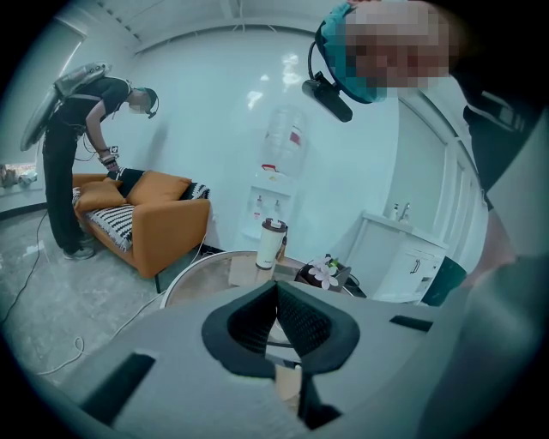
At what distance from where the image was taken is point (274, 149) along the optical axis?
75.0 centimetres

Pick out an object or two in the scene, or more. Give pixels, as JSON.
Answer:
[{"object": "orange sofa", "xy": [146, 214]}]

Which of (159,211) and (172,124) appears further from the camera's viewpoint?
(172,124)

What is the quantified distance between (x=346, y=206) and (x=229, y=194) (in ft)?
3.400

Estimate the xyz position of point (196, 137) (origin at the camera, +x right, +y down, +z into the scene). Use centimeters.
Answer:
(-71.9, -73.1, 96.2)

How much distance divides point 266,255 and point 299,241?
741 millimetres

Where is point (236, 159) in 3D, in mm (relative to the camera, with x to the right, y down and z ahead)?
(-322, -484, 1007)

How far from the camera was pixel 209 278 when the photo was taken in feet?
1.303

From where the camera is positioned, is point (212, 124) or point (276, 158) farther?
point (212, 124)

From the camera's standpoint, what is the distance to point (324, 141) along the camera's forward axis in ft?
3.155

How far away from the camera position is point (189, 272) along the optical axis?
339 millimetres

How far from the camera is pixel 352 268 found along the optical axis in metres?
1.078

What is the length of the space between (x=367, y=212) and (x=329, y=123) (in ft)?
2.809

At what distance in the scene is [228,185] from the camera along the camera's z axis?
1.053m

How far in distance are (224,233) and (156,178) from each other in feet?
2.568

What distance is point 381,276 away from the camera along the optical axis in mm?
765

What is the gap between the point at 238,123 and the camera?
37.03 inches

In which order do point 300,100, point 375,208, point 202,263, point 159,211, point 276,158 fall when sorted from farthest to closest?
point 375,208 → point 300,100 → point 276,158 → point 159,211 → point 202,263
